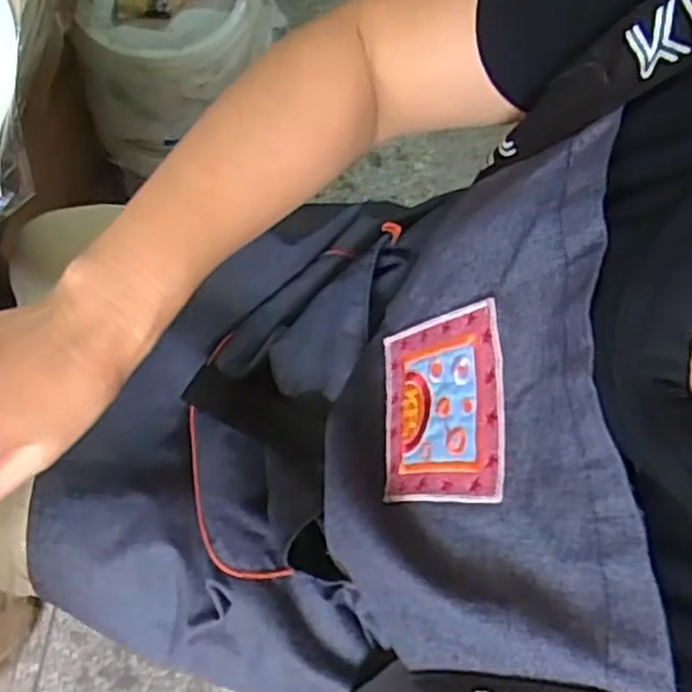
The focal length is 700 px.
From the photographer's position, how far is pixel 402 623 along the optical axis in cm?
30.9

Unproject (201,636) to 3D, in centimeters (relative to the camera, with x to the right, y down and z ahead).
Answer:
(-10.5, 20.2, 48.9)

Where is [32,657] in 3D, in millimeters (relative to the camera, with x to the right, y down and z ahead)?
(-475, 467, 1011)

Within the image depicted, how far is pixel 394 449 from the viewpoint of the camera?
34.7 cm

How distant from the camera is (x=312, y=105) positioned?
0.35 meters

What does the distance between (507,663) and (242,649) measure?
29.3 cm

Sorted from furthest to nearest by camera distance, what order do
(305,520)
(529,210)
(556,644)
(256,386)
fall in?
(256,386) > (305,520) > (529,210) > (556,644)

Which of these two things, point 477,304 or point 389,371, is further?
point 389,371

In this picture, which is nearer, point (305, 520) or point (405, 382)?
point (405, 382)

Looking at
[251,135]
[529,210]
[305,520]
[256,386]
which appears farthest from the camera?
[256,386]

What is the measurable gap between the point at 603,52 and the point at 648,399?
126 mm

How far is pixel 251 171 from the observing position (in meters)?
0.34

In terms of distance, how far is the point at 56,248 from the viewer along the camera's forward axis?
1.859 ft

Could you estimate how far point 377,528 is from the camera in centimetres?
32.4

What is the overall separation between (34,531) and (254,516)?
0.533 ft

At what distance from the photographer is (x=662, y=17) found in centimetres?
25.0

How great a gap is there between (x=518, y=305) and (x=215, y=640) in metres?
0.34

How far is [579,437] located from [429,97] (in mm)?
185

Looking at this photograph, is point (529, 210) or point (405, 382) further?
point (405, 382)

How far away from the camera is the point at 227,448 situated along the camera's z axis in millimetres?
510

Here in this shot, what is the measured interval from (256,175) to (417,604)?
0.21 meters

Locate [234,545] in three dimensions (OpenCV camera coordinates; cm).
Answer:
(-8.1, 13.8, 48.9)

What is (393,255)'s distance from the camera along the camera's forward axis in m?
0.52
